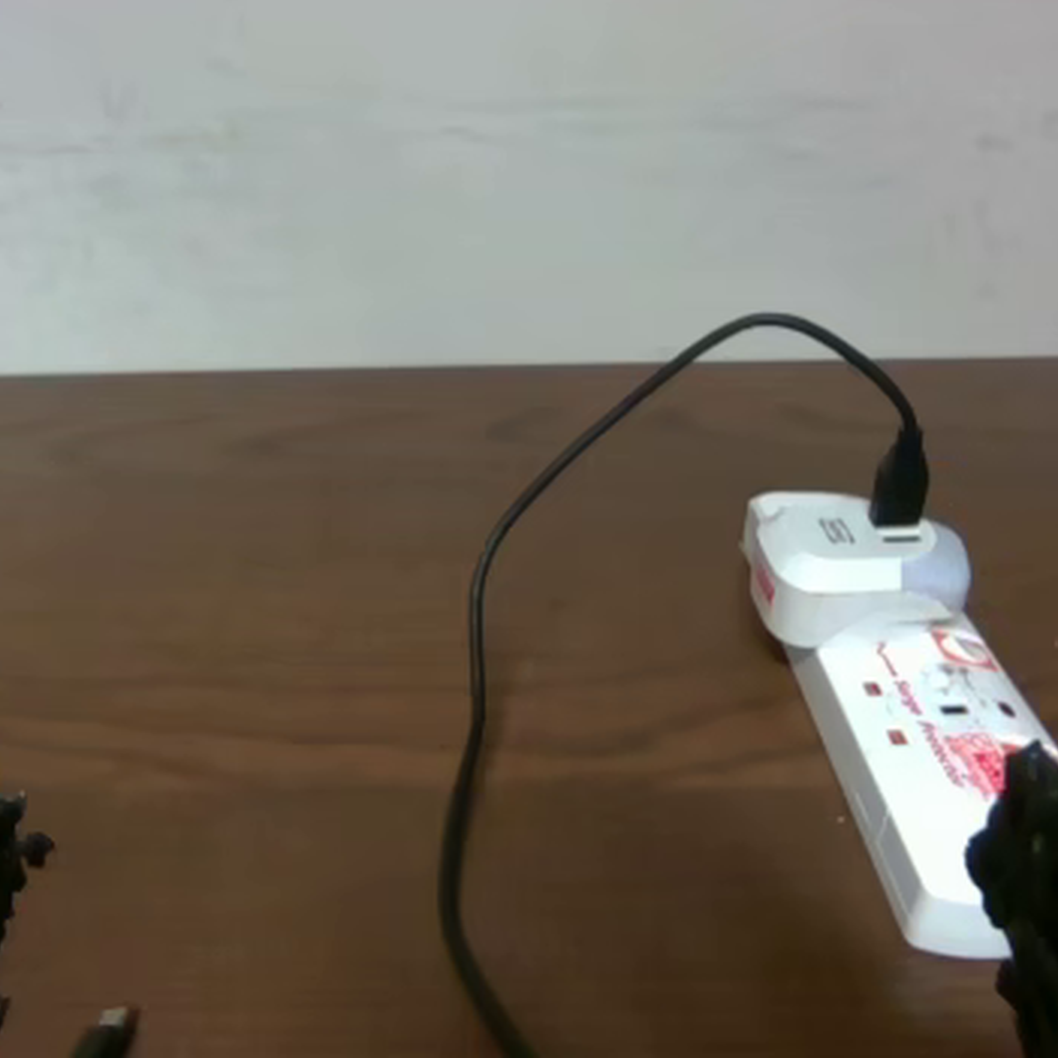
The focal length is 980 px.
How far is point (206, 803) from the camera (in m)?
0.320
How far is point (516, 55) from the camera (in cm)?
52.0
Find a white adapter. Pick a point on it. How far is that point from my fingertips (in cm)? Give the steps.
Where the fingertips would meet: at (474, 870), depth ≈ 9.5 cm
White adapter: at (917, 706), depth ≈ 30.2 cm
Forward = object depth − fingertip depth = 30.2 − 9.5 = 20.7 cm
Right of the fingertips ≈ 13.7 cm
Down from the fingertips ≈ 2.6 cm
Total distance = √(forward² + right² + down²) = √(20.7² + 13.7² + 2.6²) = 25.0 cm
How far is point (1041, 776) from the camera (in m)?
0.086
